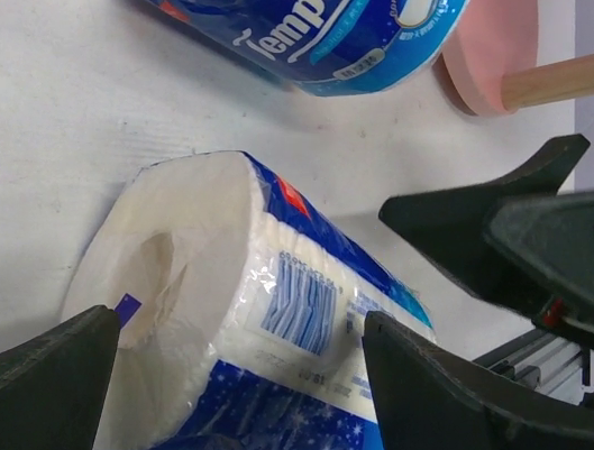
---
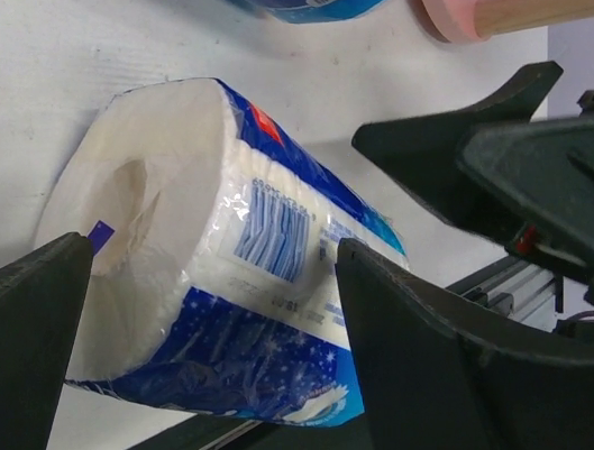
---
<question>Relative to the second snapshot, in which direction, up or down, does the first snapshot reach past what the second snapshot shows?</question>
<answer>Up</answer>
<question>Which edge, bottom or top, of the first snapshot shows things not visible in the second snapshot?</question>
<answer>Top</answer>
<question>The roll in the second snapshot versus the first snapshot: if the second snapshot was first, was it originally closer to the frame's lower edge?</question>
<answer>No</answer>
